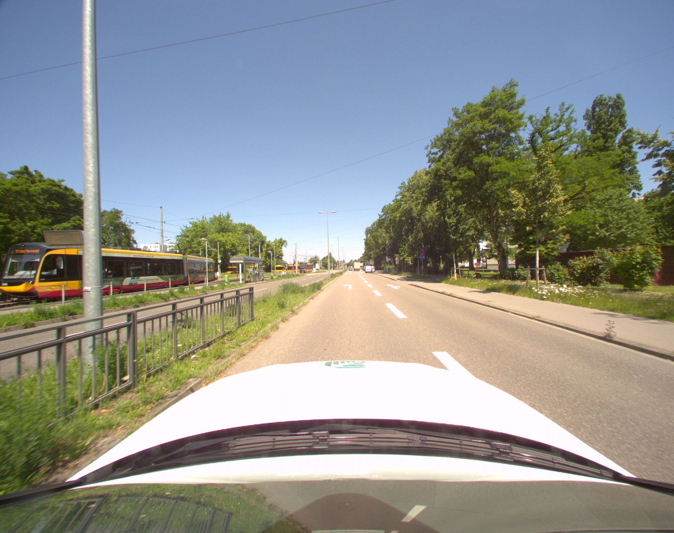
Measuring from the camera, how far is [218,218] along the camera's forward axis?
7969cm

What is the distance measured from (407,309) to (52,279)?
19.8m

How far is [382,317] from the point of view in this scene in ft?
24.9

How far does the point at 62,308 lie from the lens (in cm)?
946

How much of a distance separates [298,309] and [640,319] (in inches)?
374

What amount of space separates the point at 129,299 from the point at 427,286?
693 inches

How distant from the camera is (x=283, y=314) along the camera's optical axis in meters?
7.43

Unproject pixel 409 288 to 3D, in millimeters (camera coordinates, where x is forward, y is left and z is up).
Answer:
(18300, -4946, -1659)

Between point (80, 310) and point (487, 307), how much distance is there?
1572 centimetres

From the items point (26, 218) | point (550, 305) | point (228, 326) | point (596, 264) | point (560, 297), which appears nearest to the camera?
point (228, 326)

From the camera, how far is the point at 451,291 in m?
14.2

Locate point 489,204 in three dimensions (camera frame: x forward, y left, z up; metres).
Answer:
(22.69, -13.27, 5.33)

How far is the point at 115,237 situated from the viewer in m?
79.0

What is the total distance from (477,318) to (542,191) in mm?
7628

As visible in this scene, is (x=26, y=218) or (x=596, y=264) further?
(x=26, y=218)

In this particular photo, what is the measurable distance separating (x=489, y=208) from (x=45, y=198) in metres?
58.3

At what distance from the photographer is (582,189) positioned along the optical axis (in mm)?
17177

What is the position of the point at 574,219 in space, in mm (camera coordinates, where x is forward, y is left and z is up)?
(17285, -15935, 3077)

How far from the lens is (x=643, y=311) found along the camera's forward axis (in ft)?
22.1

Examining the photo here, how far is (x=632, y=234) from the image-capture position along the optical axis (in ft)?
70.8

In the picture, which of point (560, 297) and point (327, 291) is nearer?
point (560, 297)

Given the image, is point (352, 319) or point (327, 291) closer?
point (352, 319)

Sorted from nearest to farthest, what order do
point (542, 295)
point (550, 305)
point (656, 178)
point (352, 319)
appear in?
1. point (352, 319)
2. point (550, 305)
3. point (542, 295)
4. point (656, 178)
